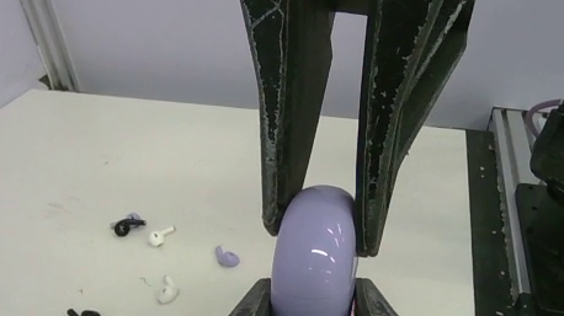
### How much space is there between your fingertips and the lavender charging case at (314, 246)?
3.3 centimetres.

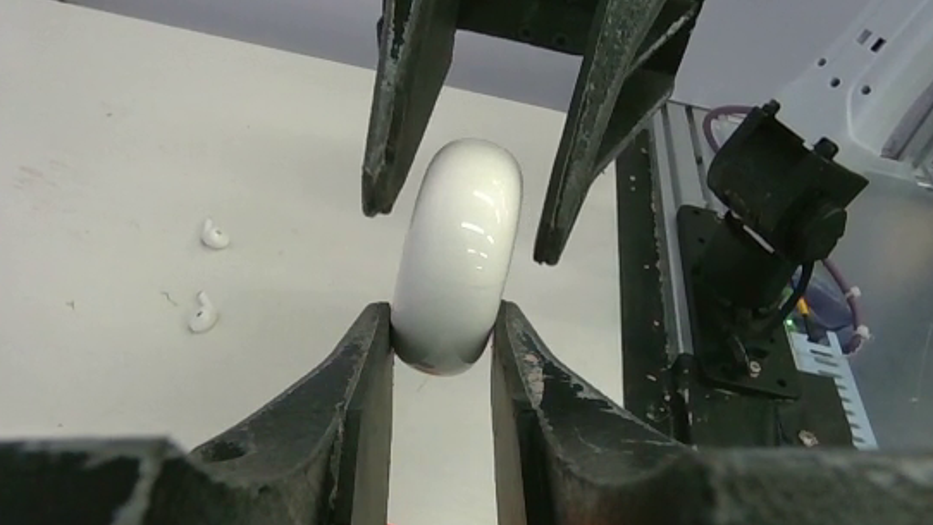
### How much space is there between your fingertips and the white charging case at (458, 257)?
3.6 centimetres.

